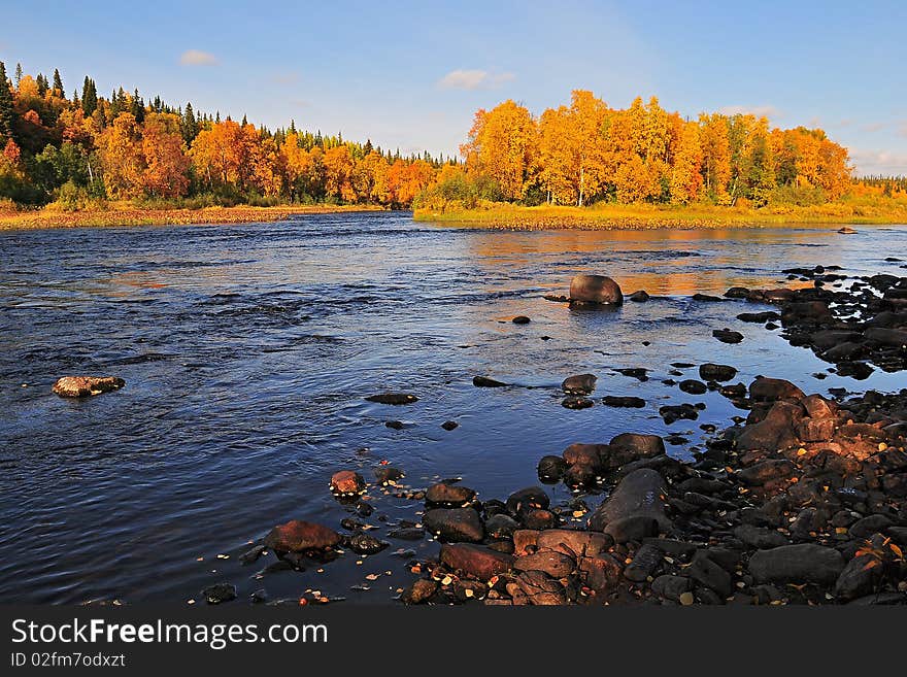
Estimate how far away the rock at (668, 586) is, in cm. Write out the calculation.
Edges: (651, 587), (689, 587)
Physical size: about 39.3 cm
Apparent size = 689 - 651 = 38 px
Focal length: about 650 px
Distance from the camera = focal length * physical size / apparent size = 650 * 39.3 / 38 = 672.2 cm
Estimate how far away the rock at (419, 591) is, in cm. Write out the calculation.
Edges: (405, 604), (435, 580)
Physical size: about 39.5 cm
Apparent size = sqrt((435 - 405)^2 + (604 - 580)^2) = 38 px
Distance from the camera = focal length * physical size / apparent size = 650 * 39.5 / 38 = 675.7 cm
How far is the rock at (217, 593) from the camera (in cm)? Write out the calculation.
Edges: (203, 597), (236, 590)
Physical size: about 36.4 cm
Apparent size = sqrt((236 - 203)^2 + (597 - 590)^2) = 34 px
Distance from the camera = focal length * physical size / apparent size = 650 * 36.4 / 34 = 695.9 cm
